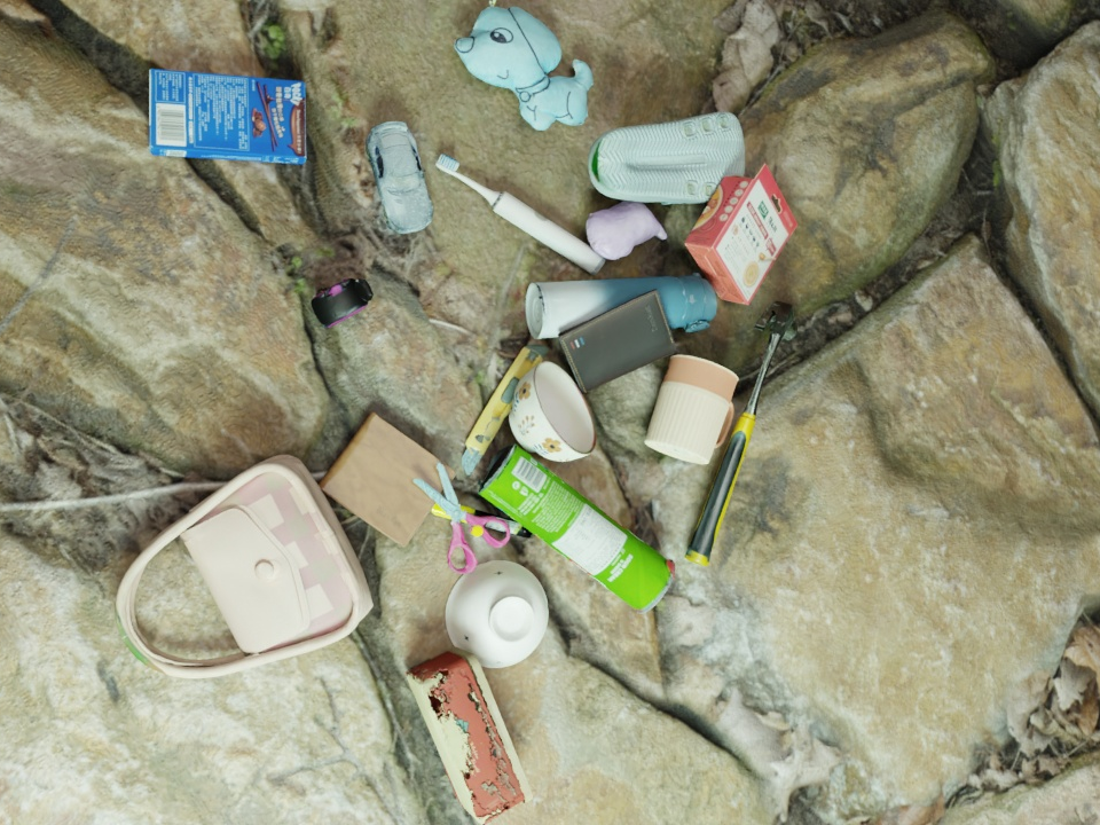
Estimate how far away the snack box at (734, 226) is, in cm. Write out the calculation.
Endpoints: (774, 176), (709, 283)
True span ≈ 14.7 cm
Span in the image = √((774 − 709)² + (283 − 176)²) = 125 px
Focal length ≈ 1050 px
Distance = focal length × true span / span in the image = 1050 × 14.7 / 125 = 123.5 cm
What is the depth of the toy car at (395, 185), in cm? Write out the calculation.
Endpoints: (385, 122), (413, 233)
True span ≈ 12.5 cm
Span in the image = √((413 − 385)² + (233 − 122)²) = 114 px
Distance = focal length × true span / span in the image = 1050 × 12.5 / 114 = 115.1 cm
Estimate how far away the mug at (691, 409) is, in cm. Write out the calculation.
Endpoints: (709, 360), (679, 460)
True span ≈ 12.1 cm
Span in the image = √((709 − 679)² + (460 − 360)²) = 104 px
Distance = focal length × true span / span in the image = 1050 × 12.1 / 104 = 122.2 cm
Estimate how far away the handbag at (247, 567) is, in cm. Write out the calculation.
Endpoints: (127, 643), (342, 528)
True span ≈ 24.5 cm
Span in the image = √((342 − 127)² + (643 − 528)²) = 244 px
Distance = focal length × true span / span in the image = 1050 × 24.5 / 244 = 105.4 cm
